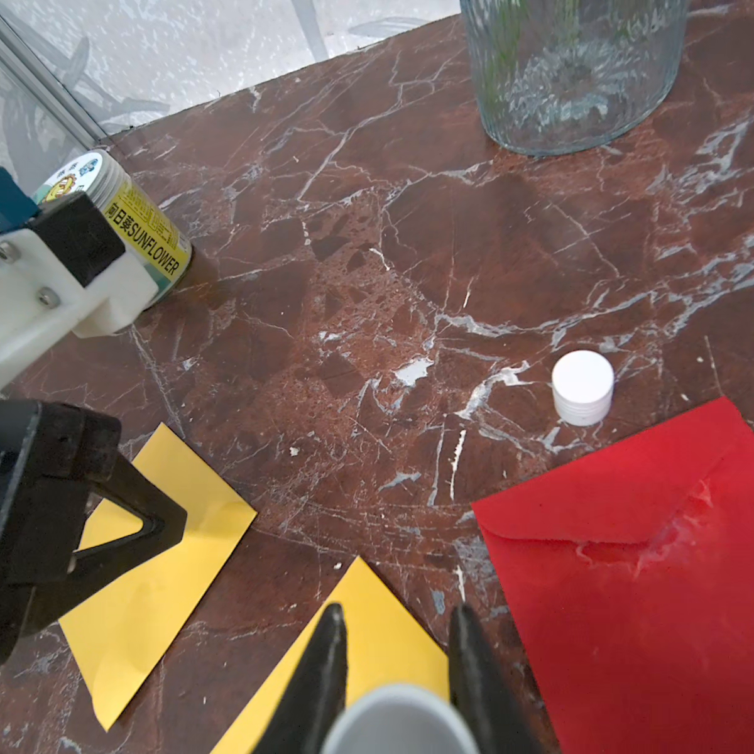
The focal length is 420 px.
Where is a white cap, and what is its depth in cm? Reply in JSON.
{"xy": [582, 372], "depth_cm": 17.6}
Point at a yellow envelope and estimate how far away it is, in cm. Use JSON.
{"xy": [122, 629], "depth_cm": 22.0}
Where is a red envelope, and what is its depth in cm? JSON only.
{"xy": [708, 626], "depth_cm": 14.1}
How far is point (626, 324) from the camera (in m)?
0.203
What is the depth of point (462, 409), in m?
0.212
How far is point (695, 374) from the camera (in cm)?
18.2
